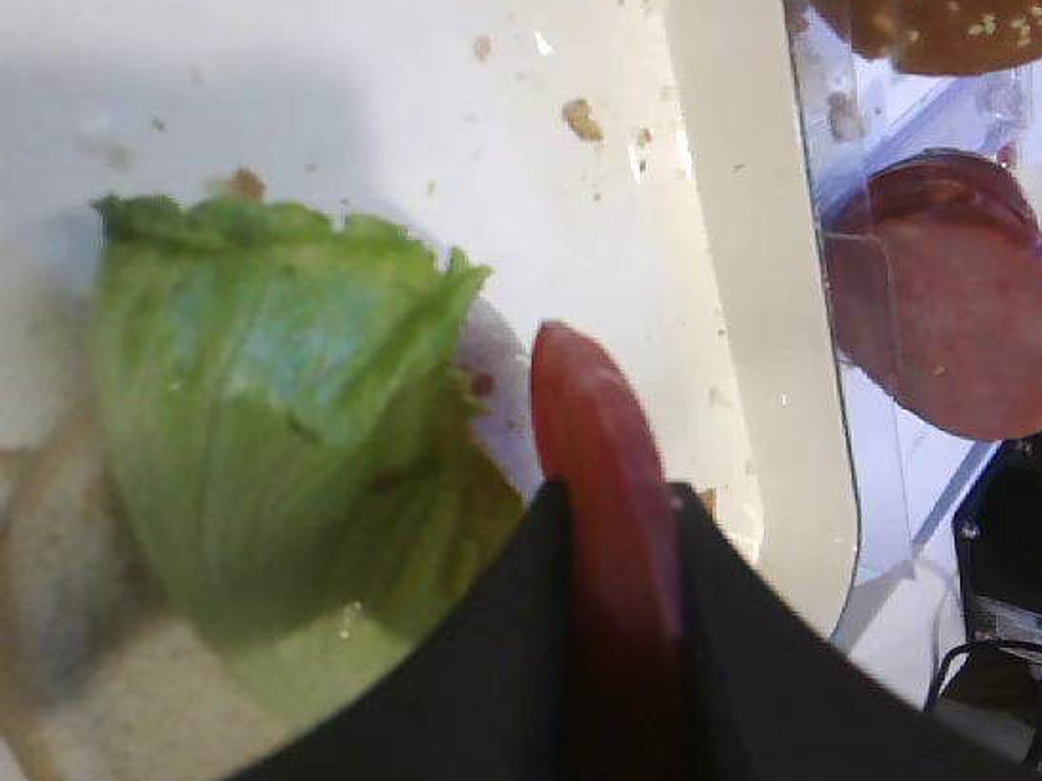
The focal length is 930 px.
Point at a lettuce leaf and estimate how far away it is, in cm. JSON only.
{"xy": [315, 500], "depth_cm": 11.5}
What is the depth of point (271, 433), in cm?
11.1
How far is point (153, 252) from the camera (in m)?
0.10
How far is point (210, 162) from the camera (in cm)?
12.8
